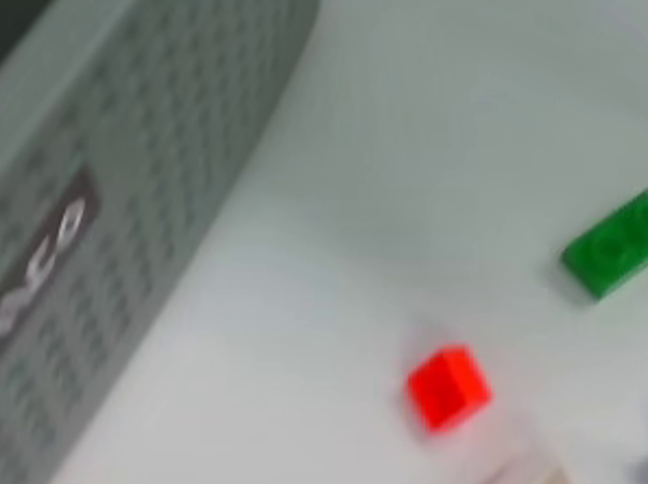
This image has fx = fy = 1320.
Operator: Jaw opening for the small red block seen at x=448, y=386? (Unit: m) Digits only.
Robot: 0.018
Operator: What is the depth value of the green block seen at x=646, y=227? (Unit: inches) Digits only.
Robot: 13.8
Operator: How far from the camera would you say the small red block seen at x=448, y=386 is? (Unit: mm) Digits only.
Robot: 324
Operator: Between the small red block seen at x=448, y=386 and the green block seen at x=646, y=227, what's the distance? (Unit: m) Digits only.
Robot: 0.072
